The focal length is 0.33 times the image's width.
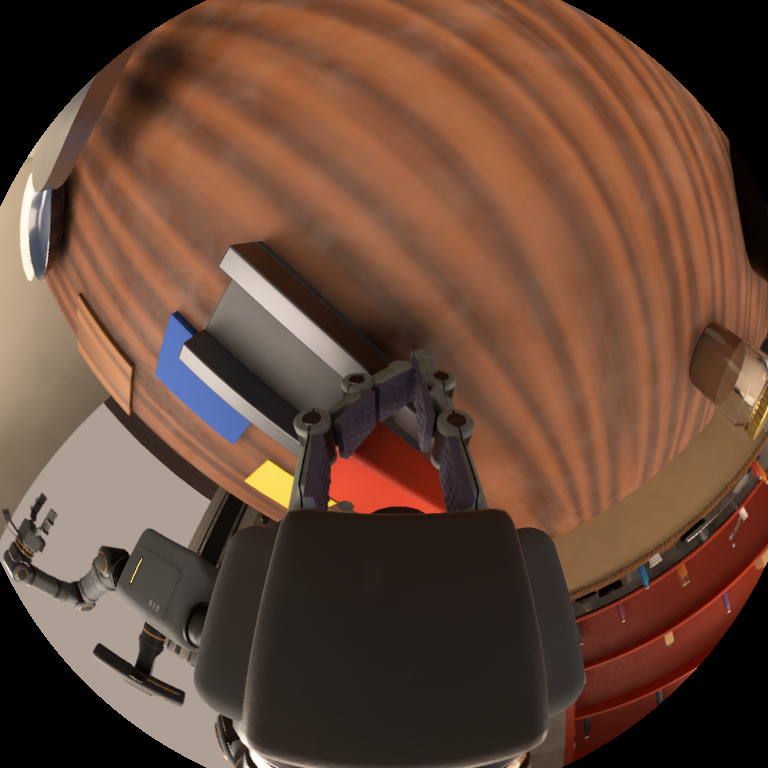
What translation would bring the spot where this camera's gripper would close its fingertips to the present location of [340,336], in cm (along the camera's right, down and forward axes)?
(-2.9, -2.6, 0.0)

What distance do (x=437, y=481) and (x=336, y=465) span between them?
7.6 centimetres

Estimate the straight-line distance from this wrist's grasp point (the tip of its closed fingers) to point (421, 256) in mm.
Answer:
78

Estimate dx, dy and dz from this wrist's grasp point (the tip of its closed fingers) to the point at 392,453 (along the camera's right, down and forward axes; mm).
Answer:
(1, 41, 3)

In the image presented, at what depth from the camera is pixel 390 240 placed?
136 millimetres

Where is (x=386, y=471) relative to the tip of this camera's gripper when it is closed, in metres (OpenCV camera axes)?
(-0.003, 0.047, -0.011)

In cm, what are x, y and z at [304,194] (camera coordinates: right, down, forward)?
(-4.9, -11.6, 12.1)

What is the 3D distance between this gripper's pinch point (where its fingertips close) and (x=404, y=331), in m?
0.045

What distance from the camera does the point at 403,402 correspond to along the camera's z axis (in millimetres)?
137

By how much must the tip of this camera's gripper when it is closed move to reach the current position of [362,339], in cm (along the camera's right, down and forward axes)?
(-1.8, -2.8, 2.3)

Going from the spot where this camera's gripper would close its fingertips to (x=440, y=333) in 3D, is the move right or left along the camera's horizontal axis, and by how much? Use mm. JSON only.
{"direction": "right", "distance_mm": 34}

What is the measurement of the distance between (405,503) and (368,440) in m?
0.046

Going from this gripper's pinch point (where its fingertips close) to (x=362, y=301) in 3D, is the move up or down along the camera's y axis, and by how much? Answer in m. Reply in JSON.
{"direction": "up", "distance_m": 0.052}

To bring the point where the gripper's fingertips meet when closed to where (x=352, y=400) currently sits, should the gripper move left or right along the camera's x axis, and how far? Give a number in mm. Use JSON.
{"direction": "left", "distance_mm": 18}

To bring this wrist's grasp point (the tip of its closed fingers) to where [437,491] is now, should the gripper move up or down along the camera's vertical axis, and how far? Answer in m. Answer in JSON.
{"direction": "down", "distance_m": 0.072}

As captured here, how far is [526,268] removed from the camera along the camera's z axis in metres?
0.136

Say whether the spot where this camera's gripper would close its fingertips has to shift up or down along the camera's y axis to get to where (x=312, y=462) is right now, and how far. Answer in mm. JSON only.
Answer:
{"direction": "down", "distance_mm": 27}

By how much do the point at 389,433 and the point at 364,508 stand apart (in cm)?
5.1

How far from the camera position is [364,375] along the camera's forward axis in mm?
123

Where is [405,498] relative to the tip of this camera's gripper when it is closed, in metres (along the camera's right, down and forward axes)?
(0.008, 0.067, -0.003)
